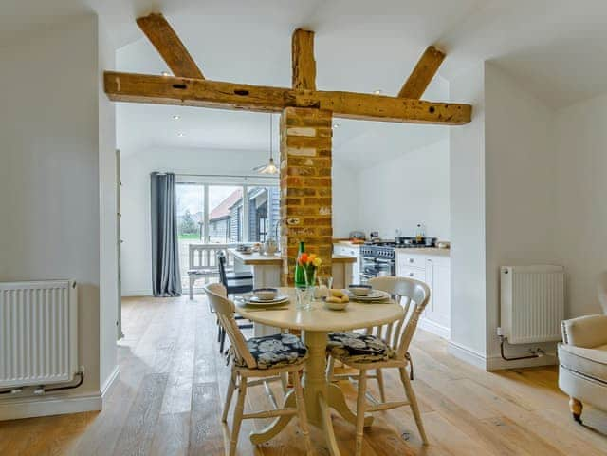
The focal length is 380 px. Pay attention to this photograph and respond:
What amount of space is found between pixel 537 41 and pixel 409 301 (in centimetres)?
214

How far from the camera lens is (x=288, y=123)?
2848 mm

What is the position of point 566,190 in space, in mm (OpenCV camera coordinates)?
(2230, -317, 3215)

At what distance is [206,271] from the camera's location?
6258 mm

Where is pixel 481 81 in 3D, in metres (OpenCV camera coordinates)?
(1.48, -1.22, 3.16)

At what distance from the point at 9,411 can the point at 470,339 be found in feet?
11.0

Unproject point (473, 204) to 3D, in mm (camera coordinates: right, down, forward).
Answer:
(1449, -198, 3229)

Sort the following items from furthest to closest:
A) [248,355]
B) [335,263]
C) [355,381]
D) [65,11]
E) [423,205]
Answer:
[423,205] → [335,263] → [355,381] → [65,11] → [248,355]

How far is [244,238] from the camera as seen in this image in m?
7.05

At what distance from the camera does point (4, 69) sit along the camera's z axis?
7.61 ft

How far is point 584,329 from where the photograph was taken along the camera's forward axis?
2332 mm

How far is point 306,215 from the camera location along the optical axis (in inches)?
115

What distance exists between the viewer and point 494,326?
3.13m

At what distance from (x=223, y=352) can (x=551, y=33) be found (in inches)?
142

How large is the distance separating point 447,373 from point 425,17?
8.98 ft

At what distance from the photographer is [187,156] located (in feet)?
21.9

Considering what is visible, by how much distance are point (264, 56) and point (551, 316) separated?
10.9 ft

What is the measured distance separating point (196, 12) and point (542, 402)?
3535mm

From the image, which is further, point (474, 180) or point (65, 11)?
point (474, 180)

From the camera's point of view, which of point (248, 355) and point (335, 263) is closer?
point (248, 355)

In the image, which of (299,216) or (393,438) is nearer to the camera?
(393,438)

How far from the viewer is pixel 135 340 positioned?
3.91m

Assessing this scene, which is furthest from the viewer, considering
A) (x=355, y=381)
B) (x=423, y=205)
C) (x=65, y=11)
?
(x=423, y=205)
